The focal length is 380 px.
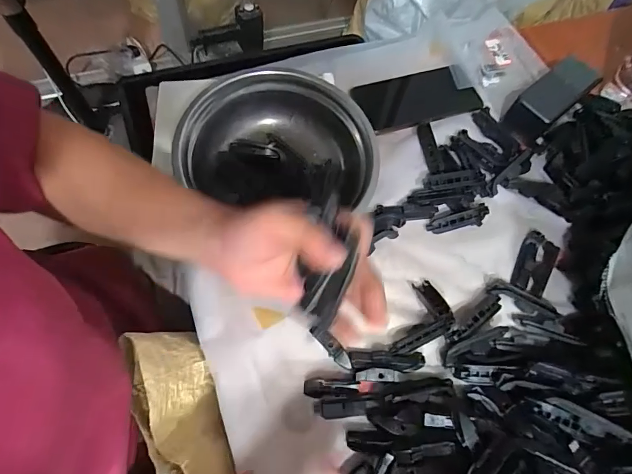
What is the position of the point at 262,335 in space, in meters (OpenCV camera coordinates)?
(-0.052, 0.095, 0.368)

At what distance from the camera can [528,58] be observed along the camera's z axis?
0.556 m

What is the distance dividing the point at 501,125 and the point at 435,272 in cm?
22.7

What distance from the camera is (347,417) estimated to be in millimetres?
359

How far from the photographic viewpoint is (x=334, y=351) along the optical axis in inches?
14.69

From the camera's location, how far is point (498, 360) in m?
0.378

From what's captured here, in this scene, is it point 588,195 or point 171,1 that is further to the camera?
point 171,1

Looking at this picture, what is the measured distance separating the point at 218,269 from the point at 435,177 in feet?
0.955

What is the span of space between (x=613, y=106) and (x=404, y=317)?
1.429 ft

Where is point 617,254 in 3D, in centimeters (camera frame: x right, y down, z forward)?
(28.3, 1.7, 36.7)

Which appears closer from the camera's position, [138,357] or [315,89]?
[138,357]

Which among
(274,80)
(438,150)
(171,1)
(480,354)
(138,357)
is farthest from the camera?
(171,1)

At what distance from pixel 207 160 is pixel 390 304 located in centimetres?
25.8

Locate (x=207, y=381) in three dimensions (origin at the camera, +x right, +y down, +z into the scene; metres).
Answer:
(-0.107, 0.142, 0.377)

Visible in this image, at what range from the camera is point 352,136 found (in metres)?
0.441

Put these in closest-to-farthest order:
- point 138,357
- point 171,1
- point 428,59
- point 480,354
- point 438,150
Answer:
point 138,357 → point 480,354 → point 438,150 → point 428,59 → point 171,1

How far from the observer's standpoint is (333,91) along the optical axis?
42.5cm

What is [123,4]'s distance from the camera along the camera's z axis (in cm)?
131.1

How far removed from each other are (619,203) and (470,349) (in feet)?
0.781

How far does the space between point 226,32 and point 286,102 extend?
0.822m

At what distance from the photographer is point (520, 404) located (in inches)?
13.75

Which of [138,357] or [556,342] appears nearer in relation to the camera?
[138,357]

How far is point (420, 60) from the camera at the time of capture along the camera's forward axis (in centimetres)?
54.7
